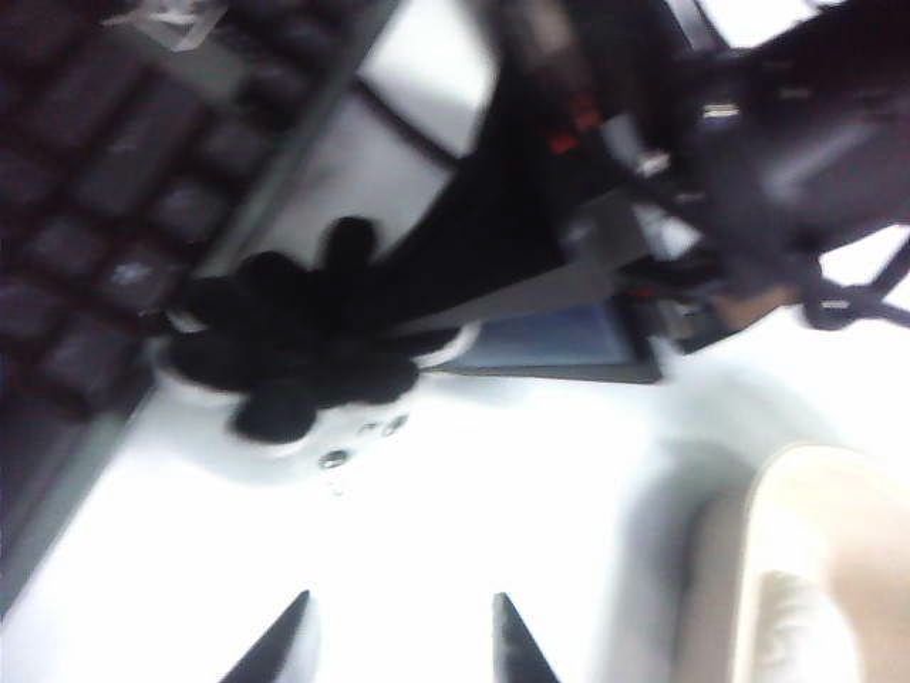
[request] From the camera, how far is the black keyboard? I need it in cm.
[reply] 17.3
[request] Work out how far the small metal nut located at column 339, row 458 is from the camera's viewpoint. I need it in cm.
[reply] 19.0
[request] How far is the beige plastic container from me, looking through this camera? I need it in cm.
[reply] 28.4
